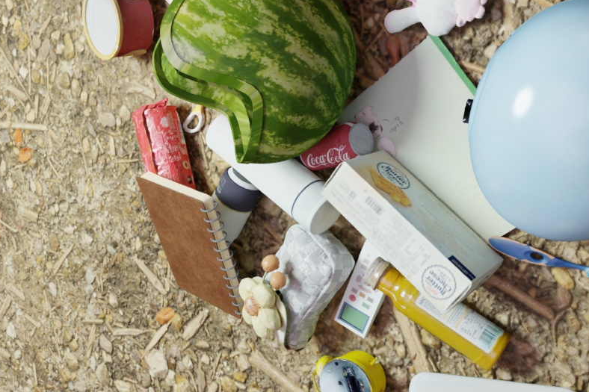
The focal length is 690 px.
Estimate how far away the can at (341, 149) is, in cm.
91.0
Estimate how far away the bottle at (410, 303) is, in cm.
85.7
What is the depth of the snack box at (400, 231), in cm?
83.2
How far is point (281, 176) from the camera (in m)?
0.930
